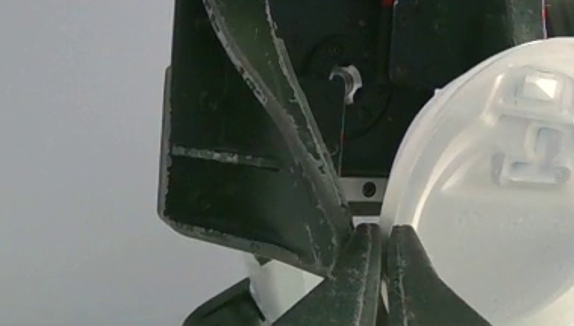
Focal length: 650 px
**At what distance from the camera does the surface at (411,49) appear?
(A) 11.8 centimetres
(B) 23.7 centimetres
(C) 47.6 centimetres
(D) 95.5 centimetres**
(B)

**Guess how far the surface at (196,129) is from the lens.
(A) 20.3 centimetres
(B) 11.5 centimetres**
(A)

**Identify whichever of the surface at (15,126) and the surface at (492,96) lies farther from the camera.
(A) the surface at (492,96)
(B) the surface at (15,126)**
(B)

